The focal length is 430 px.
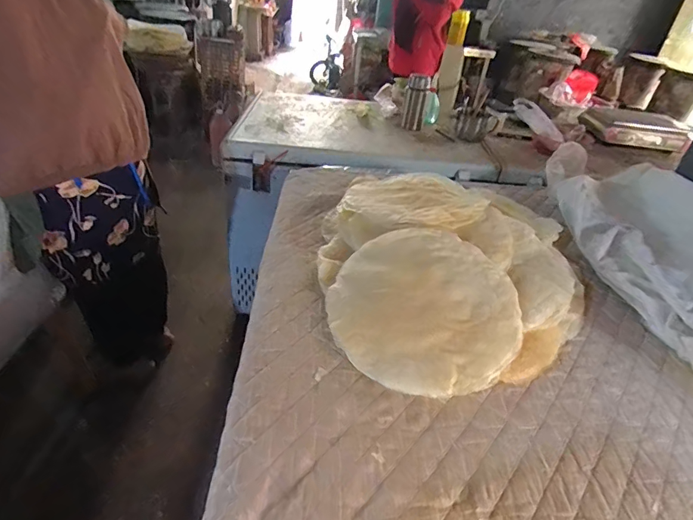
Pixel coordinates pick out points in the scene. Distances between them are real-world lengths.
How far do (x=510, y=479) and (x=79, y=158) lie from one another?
1117 mm

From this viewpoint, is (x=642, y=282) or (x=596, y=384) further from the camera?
(x=642, y=282)

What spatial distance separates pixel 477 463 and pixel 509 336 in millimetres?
227

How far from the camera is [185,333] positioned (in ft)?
5.670

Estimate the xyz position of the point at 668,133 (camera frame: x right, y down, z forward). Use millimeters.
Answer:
(1282, -503, 1712)

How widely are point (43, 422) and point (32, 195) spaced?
764mm

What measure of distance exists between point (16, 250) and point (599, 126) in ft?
6.575

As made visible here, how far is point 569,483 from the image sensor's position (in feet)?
2.019

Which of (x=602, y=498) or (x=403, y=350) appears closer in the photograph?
(x=602, y=498)

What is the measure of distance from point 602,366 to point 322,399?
20.83 inches

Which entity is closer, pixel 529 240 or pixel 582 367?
pixel 582 367

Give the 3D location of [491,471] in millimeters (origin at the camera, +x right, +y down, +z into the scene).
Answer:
(210, 307, 623)

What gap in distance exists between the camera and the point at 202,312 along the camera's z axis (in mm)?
1803

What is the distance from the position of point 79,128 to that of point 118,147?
103 mm

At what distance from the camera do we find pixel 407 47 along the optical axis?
233.4 centimetres

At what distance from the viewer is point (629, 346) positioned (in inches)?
33.39

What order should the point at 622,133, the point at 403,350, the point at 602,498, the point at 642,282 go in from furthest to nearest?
the point at 622,133
the point at 642,282
the point at 403,350
the point at 602,498

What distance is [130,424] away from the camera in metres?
1.389

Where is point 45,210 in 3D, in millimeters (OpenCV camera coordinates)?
(-749, -124, 1070)

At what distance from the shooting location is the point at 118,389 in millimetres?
1462

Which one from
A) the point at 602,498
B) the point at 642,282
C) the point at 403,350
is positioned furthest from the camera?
the point at 642,282

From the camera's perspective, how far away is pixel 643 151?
163.1cm

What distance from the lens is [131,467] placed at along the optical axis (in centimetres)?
128.2
